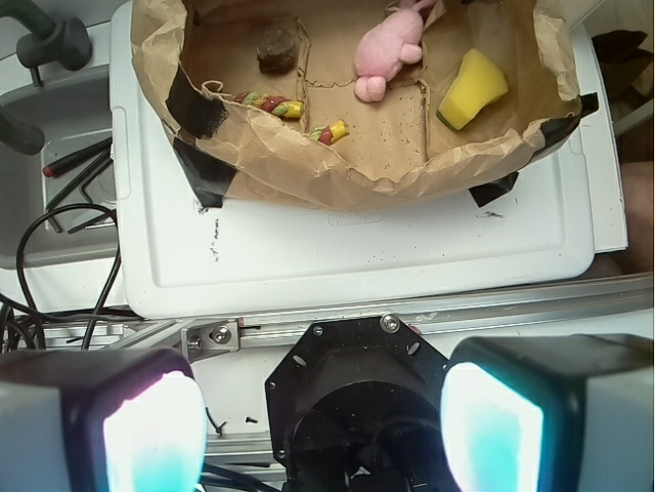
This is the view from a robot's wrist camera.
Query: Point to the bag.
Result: 338,170
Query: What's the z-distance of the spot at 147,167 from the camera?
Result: The camera is 31.5 cm from the spot at 147,167.
